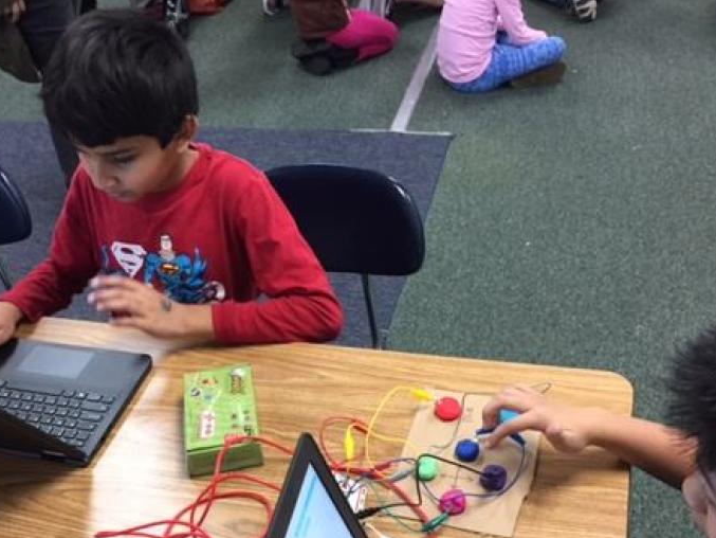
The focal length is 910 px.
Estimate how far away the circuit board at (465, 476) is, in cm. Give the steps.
Edges: (473, 393), (473, 533)
True size ≈ 16.2 cm
Size in the image = 533 − 393 = 140 px
Distance from the camera = focal length × true size ÷ size in the image = 910 × 16.2 ÷ 140 = 105.3 cm
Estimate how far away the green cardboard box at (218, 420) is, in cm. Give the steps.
Edges: (223, 366), (223, 471)
True size ≈ 13.1 cm
Size in the image = 471 − 366 = 105 px
Distance from the camera = focal length × true size ÷ size in the image = 910 × 13.1 ÷ 105 = 113.5 cm
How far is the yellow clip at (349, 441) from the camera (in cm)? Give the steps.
Edges: (349, 424), (349, 462)
True size ≈ 4.6 cm
Size in the image = 462 − 424 = 38 px
Distance from the camera = focal length × true size ÷ size in the image = 910 × 4.6 ÷ 38 = 110.2 cm
